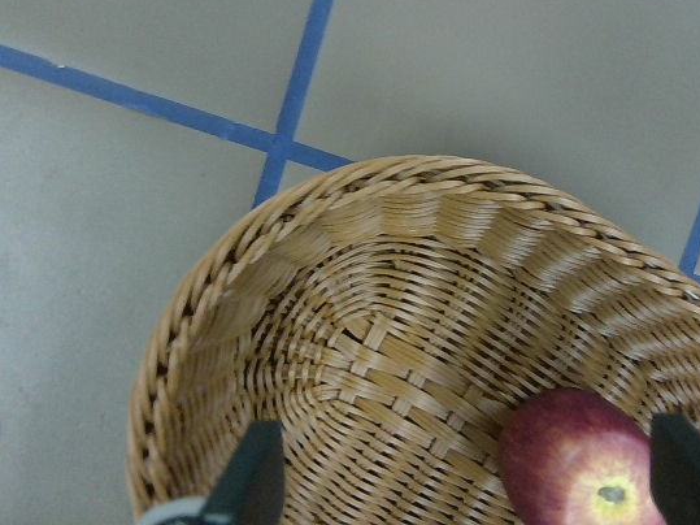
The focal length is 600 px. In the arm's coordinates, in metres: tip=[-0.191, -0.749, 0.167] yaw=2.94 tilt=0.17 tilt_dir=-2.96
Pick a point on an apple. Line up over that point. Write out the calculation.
Apple: at (573, 454)
Going straight down, the gripper lands at: (397, 313)
Error right in the image: about 0.074 m
Error up in the image: about -0.059 m
Image right, in the arm's axes = (cos(yaw), sin(yaw)) = (cos(2.94), sin(2.94)) = (-0.980, 0.200)
Image up, in the arm's axes = (-sin(yaw), cos(yaw)) = (-0.200, -0.980)
Move = error right * image right + error up * image up = 0.074 * (-0.980, 0.200) + (-0.059) * (-0.200, -0.980) = (-0.061, 0.073) m
Goal = tip + move = (-0.191, -0.749) + (-0.061, 0.073) = (-0.252, -0.676) m
Distance to move = sqrt((-0.061)^2 + 0.073^2) = 0.095 m
Lined up already (within 0.02 m)? 0.095 >= 0.02, so no
